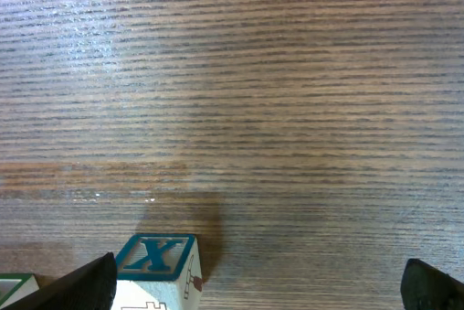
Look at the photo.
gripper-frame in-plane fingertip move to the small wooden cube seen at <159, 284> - 3.5 centimeters left and 1.1 centimeters down.
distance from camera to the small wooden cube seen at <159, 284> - 10.5 centimeters.
